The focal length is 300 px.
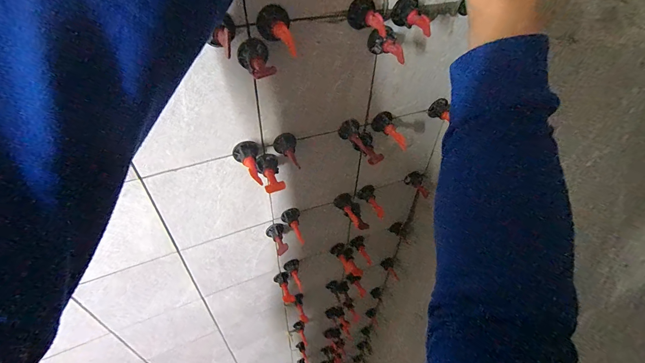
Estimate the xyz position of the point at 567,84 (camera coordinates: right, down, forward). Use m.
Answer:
(0.268, -0.108, 0.345)

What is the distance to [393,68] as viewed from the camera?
40.2 cm

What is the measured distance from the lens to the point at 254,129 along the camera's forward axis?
1.242 feet

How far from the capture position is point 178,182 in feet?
1.260

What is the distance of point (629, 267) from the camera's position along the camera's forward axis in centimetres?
34.6

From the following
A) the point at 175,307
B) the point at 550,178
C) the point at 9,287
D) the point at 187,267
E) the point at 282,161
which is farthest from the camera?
the point at 175,307

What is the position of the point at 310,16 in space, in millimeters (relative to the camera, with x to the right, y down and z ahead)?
(-13, -170, 313)

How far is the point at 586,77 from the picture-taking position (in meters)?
0.329

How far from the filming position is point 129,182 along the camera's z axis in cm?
34.5

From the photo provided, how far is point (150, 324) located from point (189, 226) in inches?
9.90

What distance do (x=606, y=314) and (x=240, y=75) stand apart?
51.4cm

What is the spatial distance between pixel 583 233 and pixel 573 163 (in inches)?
3.42

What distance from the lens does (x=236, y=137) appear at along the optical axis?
14.80 inches

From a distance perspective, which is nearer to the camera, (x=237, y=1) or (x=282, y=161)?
(x=237, y=1)

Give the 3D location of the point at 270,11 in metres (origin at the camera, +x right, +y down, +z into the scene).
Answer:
(-0.052, -0.167, 0.296)

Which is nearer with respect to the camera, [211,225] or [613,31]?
[613,31]

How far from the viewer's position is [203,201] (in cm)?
41.8

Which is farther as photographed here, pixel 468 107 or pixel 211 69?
pixel 211 69

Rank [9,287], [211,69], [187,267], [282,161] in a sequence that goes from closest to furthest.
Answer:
[9,287]
[211,69]
[282,161]
[187,267]

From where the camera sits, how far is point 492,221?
0.266 meters

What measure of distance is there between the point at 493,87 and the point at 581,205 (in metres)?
0.230

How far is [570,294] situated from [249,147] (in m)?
0.344

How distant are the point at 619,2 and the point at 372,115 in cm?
26.2
